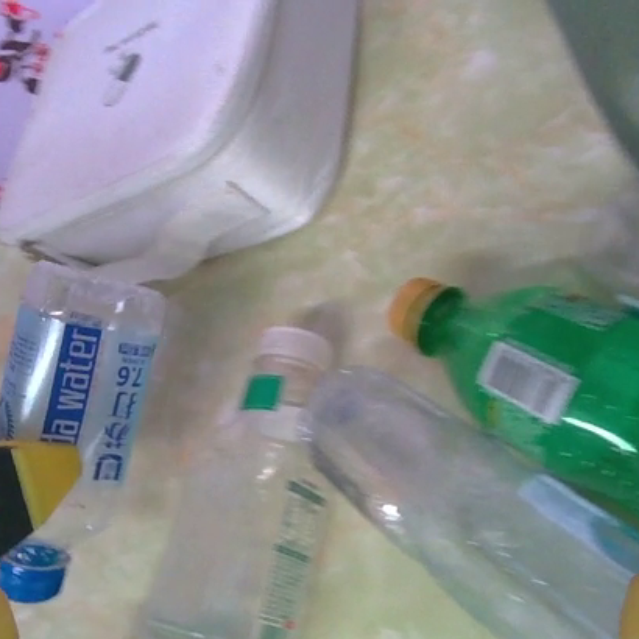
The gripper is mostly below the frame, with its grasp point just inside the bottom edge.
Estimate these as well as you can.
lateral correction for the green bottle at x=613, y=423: Right
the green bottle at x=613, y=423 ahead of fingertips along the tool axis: 9.2 cm
